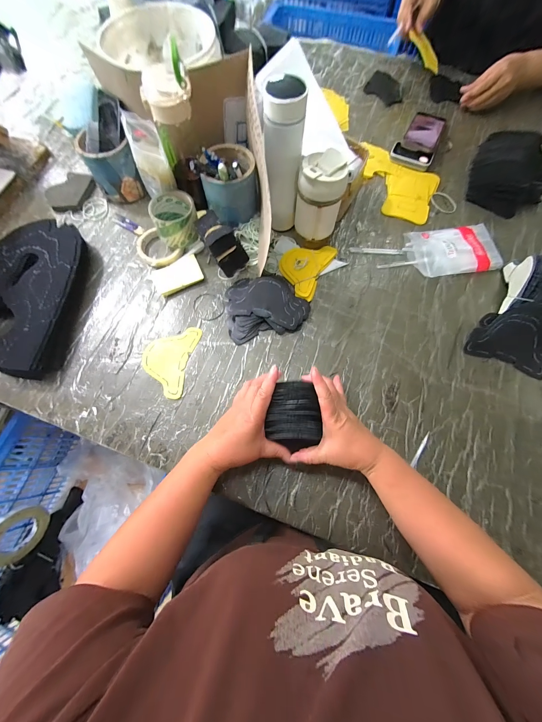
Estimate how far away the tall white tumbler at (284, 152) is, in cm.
46.2
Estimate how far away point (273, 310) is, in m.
0.484
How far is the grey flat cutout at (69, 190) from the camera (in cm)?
59.3
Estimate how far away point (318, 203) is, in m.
0.451
